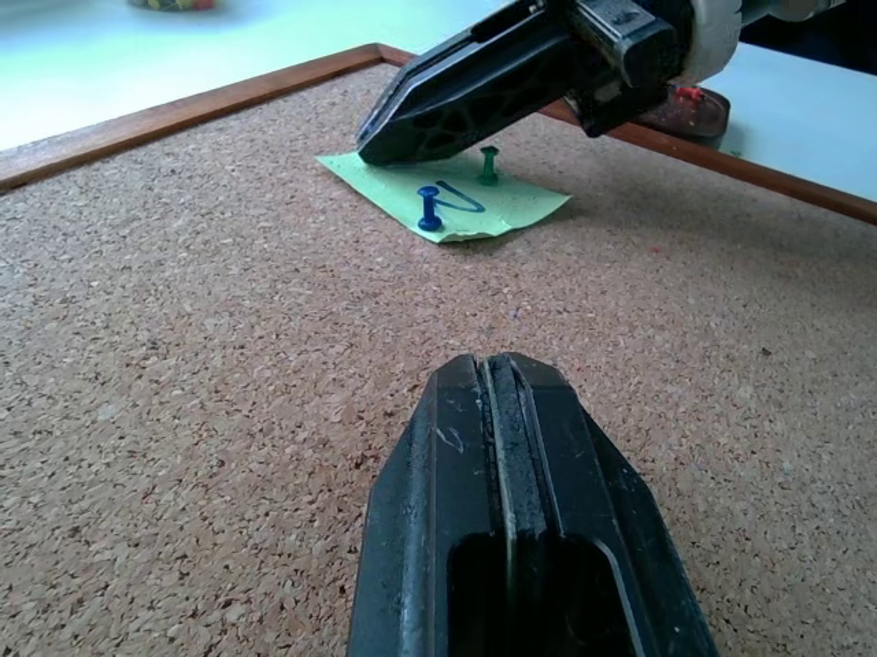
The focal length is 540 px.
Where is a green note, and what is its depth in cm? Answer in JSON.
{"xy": [473, 211], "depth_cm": 18.0}
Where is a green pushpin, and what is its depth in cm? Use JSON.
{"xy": [488, 177], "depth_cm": 19.6}
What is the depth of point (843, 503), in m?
0.112
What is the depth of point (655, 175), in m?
0.222
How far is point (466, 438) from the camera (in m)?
0.070
